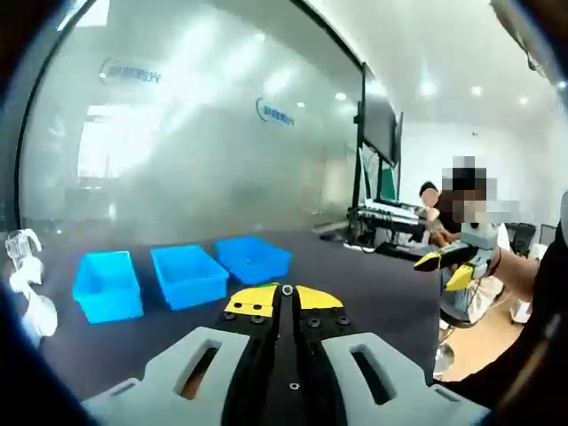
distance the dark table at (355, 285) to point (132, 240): 632 millimeters.
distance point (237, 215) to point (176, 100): 480 millimeters.
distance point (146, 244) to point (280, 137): 695 millimeters.
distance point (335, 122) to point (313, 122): 259 millimeters.
